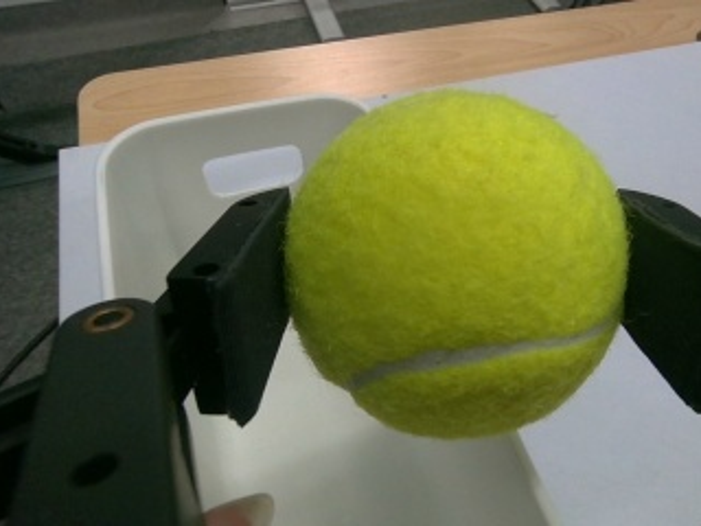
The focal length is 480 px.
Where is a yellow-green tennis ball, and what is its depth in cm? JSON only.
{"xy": [456, 242], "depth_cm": 7.6}
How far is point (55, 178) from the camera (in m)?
1.150
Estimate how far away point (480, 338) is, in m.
0.079
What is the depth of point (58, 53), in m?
1.422
